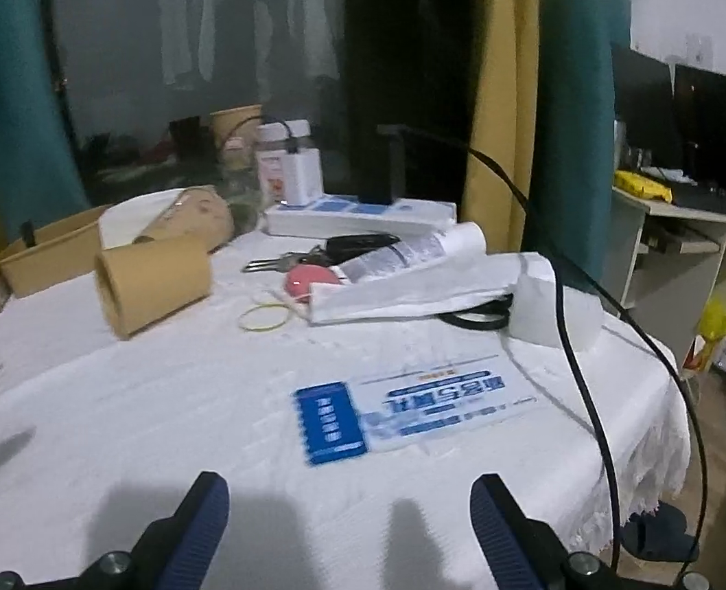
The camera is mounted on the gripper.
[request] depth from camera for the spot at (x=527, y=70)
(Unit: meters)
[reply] Somewhere near 0.694 meters.
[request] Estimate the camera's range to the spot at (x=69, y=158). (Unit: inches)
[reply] It's roughly 17.3 inches from the lens.
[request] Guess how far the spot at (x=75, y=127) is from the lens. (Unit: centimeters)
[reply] Estimated at 62.3 centimeters.
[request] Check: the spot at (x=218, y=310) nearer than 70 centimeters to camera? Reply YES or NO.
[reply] YES.
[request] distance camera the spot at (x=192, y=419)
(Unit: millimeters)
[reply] The camera is 203 millimeters from the spot at (x=192, y=419).
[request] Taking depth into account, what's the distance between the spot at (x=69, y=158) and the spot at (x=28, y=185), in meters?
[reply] 0.067 meters or so.
